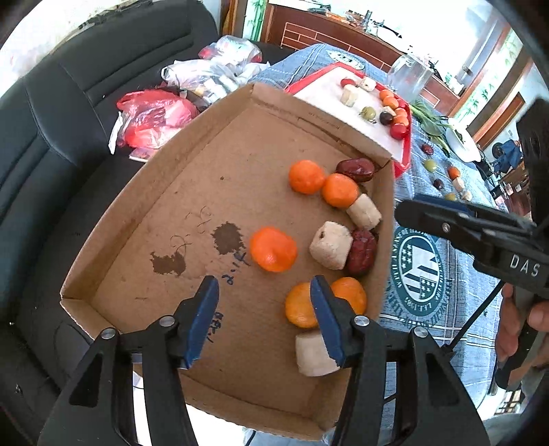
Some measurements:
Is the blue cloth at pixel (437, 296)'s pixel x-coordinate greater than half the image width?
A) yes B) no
A
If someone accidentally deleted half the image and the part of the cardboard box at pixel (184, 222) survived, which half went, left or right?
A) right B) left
A
